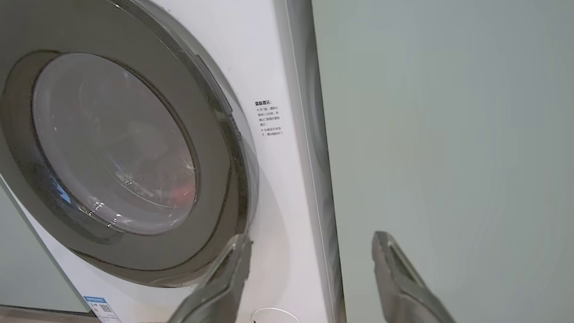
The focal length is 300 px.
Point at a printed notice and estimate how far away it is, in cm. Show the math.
Pixel: (269, 118)
Edge pixels: (266, 100), (272, 135)
Size in pixels = sqrt((272 - 266)^2 + (135 - 100)^2) = 36 px
Actual size: about 4.7 cm
Distance = focal length * actual size / size in pixels = 300 * 4.7 / 36 = 39.2 cm
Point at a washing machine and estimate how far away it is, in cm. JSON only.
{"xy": [130, 78], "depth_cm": 41.6}
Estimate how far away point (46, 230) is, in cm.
60.9
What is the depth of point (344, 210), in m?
0.462
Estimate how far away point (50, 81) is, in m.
0.447
